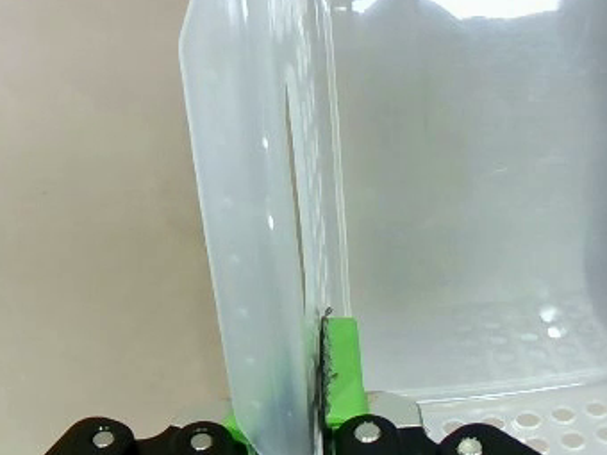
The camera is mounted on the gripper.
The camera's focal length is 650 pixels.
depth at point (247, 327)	10.3 centimeters
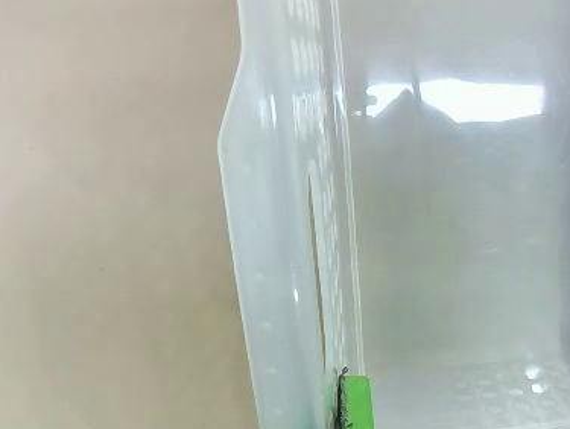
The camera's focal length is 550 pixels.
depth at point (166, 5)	17.2 centimeters
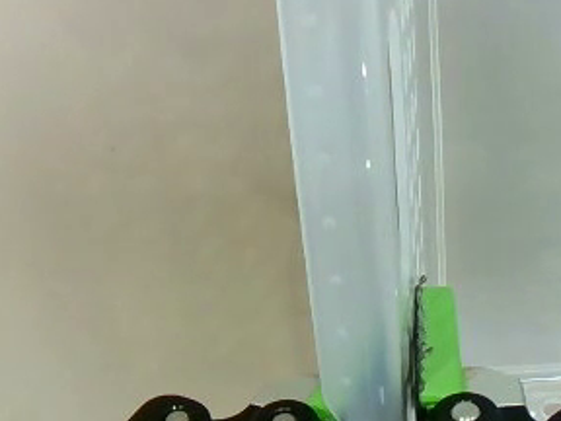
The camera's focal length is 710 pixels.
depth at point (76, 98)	20.2 centimeters
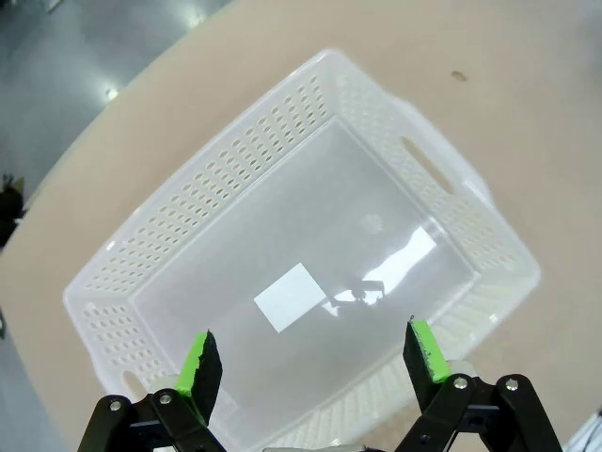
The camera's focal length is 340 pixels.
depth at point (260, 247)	28.3 centimeters
